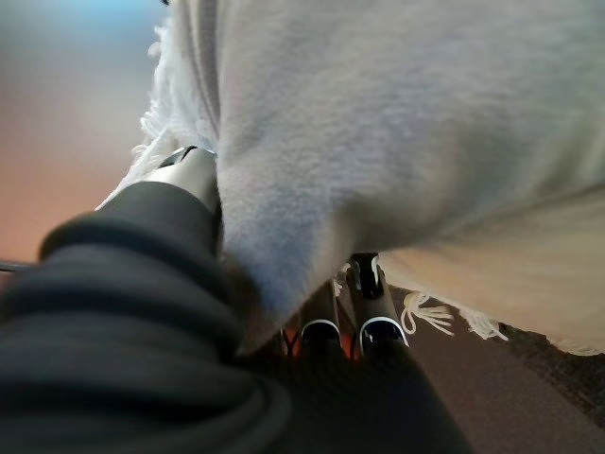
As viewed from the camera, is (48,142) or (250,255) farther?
(48,142)

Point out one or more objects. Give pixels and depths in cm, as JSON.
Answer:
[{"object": "cushion", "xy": [397, 141], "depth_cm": 6.7}]

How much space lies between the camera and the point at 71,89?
679 mm

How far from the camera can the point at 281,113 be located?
0.075 m

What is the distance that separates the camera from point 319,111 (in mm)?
71

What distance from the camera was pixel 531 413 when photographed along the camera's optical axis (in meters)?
0.584

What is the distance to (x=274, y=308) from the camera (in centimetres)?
7.5

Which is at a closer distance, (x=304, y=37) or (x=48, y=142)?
(x=304, y=37)

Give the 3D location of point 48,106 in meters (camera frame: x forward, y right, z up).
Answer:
(0.682, -0.523, 0.230)

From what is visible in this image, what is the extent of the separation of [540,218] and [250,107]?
78mm

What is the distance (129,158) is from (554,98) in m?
0.833

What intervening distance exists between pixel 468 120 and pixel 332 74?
0.102 feet

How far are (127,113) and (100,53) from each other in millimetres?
126

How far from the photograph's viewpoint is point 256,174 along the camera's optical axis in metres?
0.077

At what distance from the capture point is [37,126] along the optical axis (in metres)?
0.691

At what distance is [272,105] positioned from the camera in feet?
0.247

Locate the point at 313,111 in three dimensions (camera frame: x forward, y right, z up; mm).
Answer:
(72, 8, 24)

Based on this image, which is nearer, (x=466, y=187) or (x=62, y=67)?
(x=466, y=187)
